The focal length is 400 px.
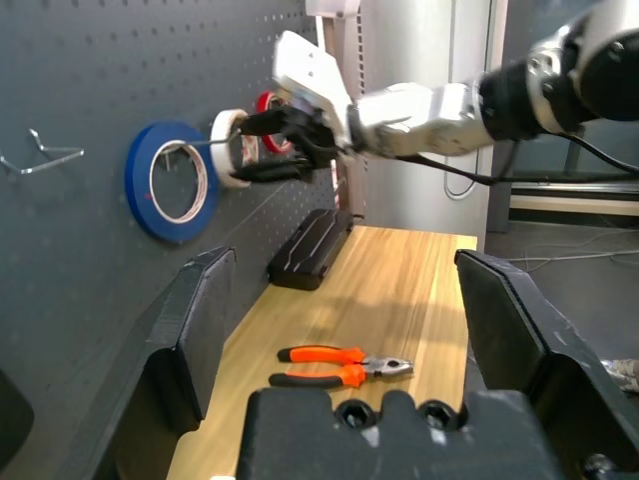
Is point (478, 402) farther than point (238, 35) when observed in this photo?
No

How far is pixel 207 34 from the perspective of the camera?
42.8 cm

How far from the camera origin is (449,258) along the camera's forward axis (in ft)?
1.971

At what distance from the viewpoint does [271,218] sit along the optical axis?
591 millimetres

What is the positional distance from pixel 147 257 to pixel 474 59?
879 millimetres

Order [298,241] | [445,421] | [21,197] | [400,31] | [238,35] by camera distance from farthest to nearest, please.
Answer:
[400,31]
[298,241]
[238,35]
[21,197]
[445,421]

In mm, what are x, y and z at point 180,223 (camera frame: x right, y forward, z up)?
(-135, 388, 15)

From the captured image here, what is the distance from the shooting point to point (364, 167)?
1.105m

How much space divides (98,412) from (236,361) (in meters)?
0.421

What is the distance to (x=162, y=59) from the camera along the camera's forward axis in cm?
37.1

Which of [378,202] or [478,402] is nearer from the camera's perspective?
[478,402]

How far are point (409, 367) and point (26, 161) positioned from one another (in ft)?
1.256

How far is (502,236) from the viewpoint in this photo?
1658mm

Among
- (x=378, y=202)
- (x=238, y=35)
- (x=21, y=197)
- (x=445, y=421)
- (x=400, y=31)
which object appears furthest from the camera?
(x=378, y=202)

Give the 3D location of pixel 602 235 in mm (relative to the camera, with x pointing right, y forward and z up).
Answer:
(1163, 1571, 12)

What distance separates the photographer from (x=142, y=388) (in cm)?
7.5

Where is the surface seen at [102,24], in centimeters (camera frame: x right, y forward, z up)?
(-17.1, 31.2, 17.1)

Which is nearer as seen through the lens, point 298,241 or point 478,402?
point 478,402

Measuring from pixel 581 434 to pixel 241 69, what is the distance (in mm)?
508

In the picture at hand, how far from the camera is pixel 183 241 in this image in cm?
41.6

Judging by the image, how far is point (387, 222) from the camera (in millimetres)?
1090

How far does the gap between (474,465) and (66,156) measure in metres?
0.332

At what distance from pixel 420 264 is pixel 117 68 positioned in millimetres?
461
